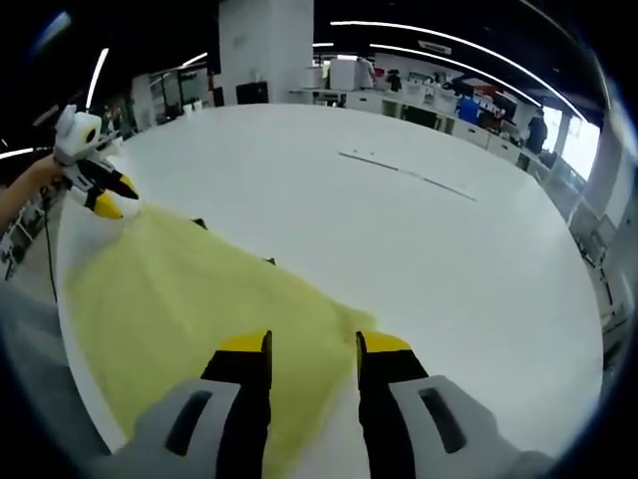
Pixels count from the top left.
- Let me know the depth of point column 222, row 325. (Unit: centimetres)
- 14.5 cm
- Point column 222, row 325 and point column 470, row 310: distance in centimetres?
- 22.1 cm
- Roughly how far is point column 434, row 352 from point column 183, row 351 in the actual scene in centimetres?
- 19.6 cm
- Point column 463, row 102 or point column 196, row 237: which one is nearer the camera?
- Point column 196, row 237
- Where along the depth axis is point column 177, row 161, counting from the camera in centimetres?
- 42.1 cm
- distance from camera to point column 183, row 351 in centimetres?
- 12.3 cm
